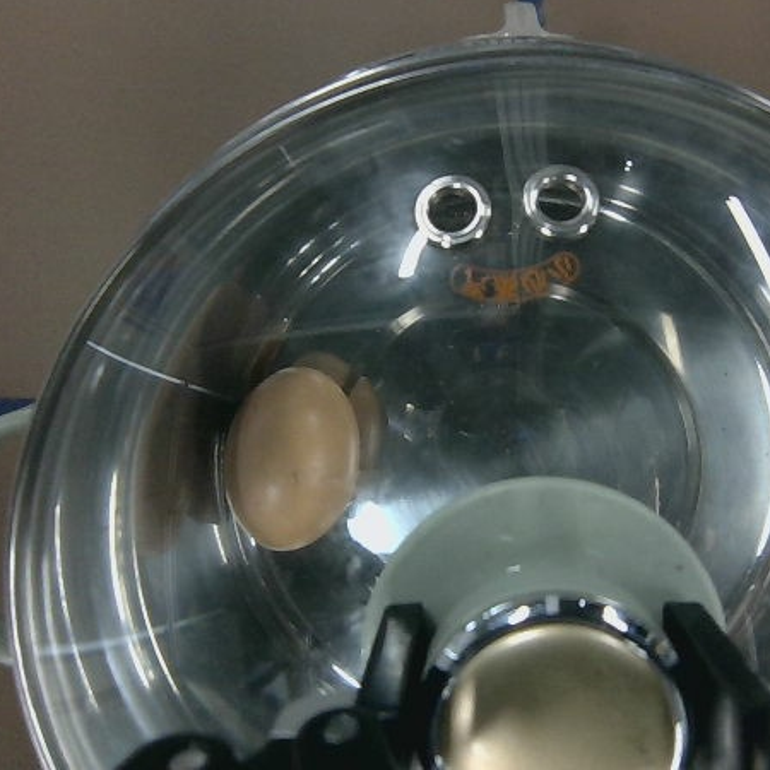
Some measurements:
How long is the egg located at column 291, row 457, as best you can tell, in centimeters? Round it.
6 cm.
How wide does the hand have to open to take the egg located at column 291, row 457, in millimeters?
40 mm.
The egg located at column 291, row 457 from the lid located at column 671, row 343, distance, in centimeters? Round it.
13 cm.
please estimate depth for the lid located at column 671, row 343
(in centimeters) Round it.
27 cm.
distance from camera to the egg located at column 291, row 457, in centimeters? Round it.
24 cm.
